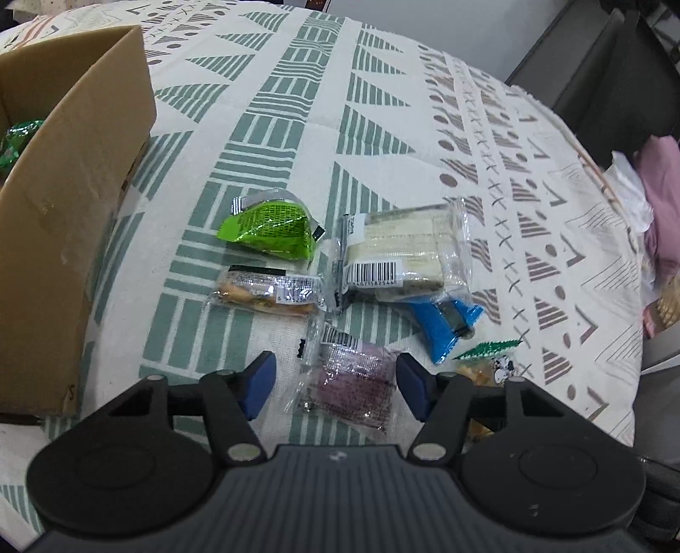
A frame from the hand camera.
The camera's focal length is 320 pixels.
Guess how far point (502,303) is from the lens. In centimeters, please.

21.7 centimeters

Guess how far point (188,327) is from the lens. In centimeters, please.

14.9 centimeters

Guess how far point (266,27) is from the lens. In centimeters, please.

31.1 centimeters

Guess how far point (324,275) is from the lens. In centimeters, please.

18.2 centimeters

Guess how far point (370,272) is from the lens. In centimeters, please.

16.0 centimeters

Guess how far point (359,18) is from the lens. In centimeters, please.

103.5 centimeters

